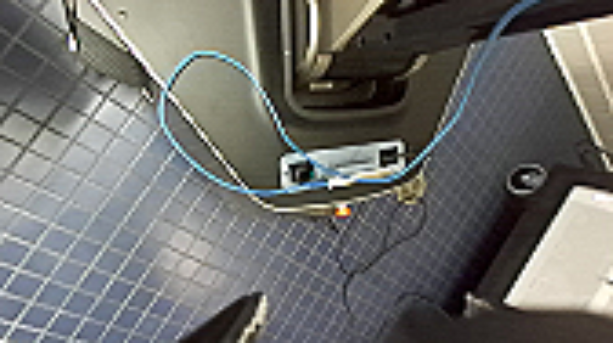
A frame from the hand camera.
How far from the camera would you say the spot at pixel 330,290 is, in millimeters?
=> 952 mm
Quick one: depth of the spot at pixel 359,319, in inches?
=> 40.6 in
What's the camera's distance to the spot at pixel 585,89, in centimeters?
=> 131.0 cm
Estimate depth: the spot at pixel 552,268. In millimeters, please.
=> 963 mm
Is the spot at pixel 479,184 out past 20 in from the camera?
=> yes
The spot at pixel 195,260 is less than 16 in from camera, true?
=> no
